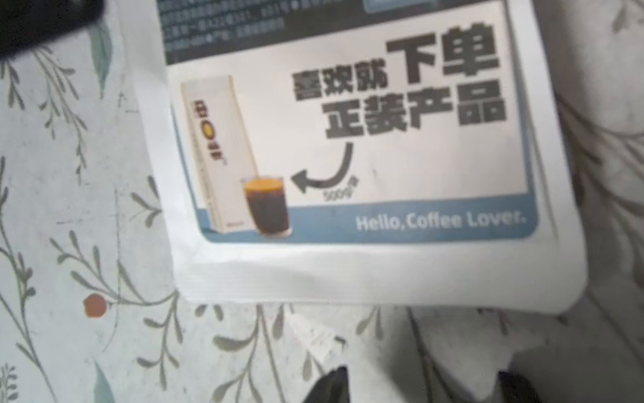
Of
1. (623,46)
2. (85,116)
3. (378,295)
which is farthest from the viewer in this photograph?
(85,116)

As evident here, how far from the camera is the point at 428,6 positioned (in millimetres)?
76

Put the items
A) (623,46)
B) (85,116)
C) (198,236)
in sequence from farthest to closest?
1. (85,116)
2. (198,236)
3. (623,46)

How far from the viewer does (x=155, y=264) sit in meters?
0.147

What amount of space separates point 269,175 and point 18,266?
0.119 meters

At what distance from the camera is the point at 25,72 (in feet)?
0.526

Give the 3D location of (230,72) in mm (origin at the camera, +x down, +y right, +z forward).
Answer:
(-26, -18, 102)

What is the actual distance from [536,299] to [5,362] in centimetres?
19.0

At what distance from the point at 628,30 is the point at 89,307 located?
0.545 ft

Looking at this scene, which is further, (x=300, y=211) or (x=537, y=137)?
(x=300, y=211)

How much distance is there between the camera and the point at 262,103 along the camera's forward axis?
100 mm

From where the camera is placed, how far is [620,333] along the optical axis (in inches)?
3.19

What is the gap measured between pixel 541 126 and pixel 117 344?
14.0 centimetres

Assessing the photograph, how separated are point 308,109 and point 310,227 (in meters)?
0.024

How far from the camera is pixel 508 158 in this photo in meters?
0.077

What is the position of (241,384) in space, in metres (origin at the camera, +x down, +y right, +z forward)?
(0.044, -0.019, 0.138)

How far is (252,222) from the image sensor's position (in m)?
0.111

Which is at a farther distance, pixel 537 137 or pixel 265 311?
pixel 265 311

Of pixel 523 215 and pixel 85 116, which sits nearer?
pixel 523 215

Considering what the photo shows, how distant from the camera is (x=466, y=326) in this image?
3.88 inches

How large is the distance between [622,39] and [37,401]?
21.0 centimetres

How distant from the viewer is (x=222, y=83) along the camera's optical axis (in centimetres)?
10.4

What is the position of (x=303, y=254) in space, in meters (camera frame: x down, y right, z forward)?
(0.010, -0.003, 0.107)
